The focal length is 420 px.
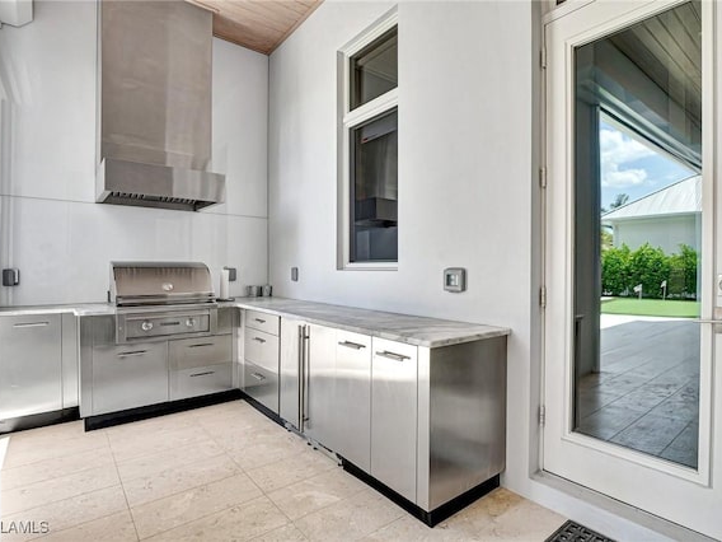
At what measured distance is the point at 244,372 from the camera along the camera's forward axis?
3.62 metres

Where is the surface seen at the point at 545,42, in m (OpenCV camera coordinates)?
(0.95, -1.17, 2.12)

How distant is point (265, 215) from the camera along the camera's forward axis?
180 inches

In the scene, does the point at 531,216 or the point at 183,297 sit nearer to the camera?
the point at 531,216

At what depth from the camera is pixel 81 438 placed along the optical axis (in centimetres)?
292

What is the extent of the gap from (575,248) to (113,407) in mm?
3265

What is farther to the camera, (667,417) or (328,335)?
(328,335)

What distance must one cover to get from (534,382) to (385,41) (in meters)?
2.71

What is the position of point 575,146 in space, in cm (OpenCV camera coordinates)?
(105, -61, 203)

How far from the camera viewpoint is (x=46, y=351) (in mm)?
3070

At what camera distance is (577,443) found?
201 cm

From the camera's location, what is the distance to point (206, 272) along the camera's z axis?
3.82 m

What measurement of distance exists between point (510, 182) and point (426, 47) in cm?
112

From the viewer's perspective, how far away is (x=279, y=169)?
14.3ft

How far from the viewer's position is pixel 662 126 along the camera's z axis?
69.6 inches

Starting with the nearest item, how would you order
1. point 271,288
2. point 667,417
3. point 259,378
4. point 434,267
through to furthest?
point 667,417
point 434,267
point 259,378
point 271,288

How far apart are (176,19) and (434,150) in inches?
107

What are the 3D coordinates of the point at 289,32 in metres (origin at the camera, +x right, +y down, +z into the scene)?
(-0.71, -2.38, 4.18)

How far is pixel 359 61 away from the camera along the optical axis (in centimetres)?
356

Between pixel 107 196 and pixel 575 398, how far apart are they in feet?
12.0

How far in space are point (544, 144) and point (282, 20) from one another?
3.06m

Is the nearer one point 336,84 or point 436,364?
point 436,364

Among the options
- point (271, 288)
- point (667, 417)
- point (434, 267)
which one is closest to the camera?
point (667, 417)
